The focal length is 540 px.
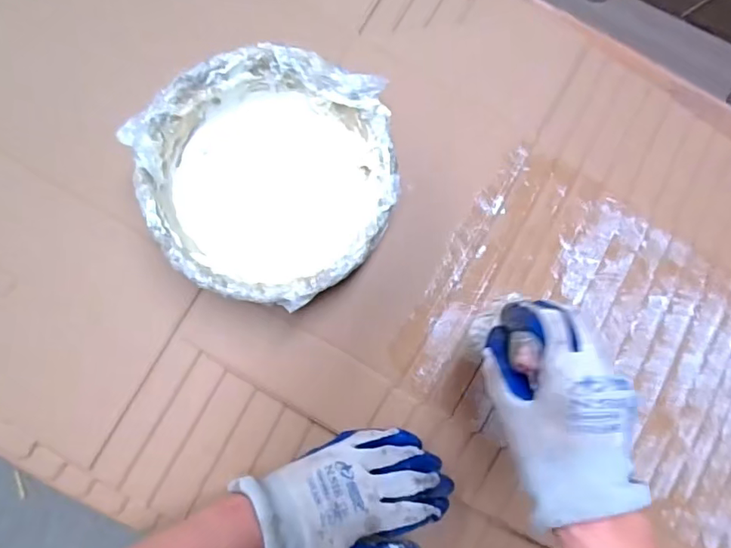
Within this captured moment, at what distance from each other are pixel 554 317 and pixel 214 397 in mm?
281

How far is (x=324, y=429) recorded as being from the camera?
472 mm

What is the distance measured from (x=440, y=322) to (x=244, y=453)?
0.671 ft

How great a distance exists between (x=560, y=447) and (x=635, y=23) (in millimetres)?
1435

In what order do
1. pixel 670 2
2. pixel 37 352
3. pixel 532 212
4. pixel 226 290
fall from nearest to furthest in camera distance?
pixel 226 290 < pixel 37 352 < pixel 532 212 < pixel 670 2

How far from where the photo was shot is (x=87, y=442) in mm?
431

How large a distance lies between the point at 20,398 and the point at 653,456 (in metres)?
0.569

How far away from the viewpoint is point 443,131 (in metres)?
0.484

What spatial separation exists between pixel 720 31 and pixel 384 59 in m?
1.255

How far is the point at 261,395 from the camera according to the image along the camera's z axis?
462mm

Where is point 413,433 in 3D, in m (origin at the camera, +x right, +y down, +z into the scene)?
(0.041, 0.139, 0.472)

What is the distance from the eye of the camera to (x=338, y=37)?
49.3 cm

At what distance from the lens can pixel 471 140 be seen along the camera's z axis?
0.489 metres

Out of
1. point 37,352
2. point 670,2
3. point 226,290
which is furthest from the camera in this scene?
point 670,2

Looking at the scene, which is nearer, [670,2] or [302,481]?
[302,481]

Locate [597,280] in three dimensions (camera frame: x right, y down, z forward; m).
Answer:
(0.213, 0.006, 0.516)

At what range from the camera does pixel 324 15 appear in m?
0.510

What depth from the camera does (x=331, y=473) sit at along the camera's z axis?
0.423 m

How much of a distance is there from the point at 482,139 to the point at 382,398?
247 millimetres

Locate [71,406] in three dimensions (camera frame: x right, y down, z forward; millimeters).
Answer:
(-247, 111, 432)

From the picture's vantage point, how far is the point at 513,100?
50.1 cm

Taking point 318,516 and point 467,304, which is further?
point 467,304

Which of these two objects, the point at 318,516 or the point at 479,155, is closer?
the point at 318,516
